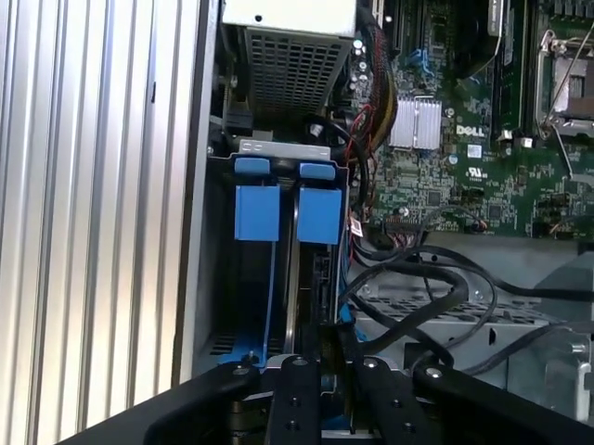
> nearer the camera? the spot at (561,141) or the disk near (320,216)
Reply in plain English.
Looking at the spot at (561,141) and the disk near (320,216), what sits nearer the lens is the disk near (320,216).
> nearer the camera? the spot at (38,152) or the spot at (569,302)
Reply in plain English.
Looking at the spot at (38,152) and the spot at (569,302), what sits nearer the lens is the spot at (569,302).
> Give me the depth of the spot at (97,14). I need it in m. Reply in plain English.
The estimated depth of the spot at (97,14) from the camera is 0.316 m.
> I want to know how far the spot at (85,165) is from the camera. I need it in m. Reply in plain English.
By my estimate, the spot at (85,165) is 0.311 m from the camera.
